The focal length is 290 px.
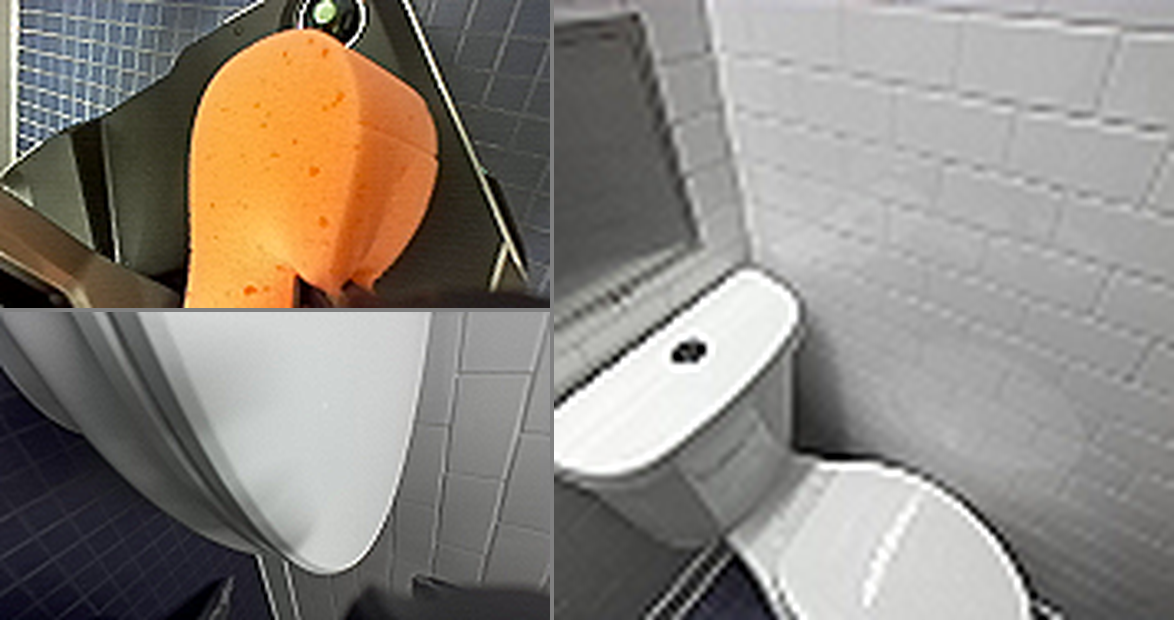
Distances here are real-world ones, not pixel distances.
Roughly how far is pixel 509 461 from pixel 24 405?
691 mm

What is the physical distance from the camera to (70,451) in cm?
47.6

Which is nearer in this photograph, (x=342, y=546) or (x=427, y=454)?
(x=342, y=546)

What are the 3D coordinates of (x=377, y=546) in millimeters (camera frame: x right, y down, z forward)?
(229, 154, 626)

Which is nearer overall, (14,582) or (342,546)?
(342,546)

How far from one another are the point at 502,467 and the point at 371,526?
0.265 meters

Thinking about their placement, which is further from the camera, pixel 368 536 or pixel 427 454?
pixel 427 454

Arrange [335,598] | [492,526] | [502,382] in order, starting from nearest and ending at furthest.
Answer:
[502,382] → [492,526] → [335,598]

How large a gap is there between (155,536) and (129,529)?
2.53 inches

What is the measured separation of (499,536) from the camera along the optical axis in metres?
0.459

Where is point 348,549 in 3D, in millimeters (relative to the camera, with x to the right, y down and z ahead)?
(67, 65, 253)

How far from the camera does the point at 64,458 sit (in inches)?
18.51

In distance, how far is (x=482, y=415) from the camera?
397 mm

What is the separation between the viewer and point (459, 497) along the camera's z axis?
1.536 feet

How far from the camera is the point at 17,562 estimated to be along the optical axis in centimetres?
44.3

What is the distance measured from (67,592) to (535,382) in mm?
754

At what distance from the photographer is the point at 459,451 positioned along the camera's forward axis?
0.436 meters

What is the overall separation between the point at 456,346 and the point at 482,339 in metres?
0.028

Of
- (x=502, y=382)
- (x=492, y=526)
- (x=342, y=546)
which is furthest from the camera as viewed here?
(x=492, y=526)

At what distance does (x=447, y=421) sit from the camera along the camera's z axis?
428 mm

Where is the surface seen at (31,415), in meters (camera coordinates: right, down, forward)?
(-0.353, -0.087, 0.429)

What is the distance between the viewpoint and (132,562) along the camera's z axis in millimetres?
591
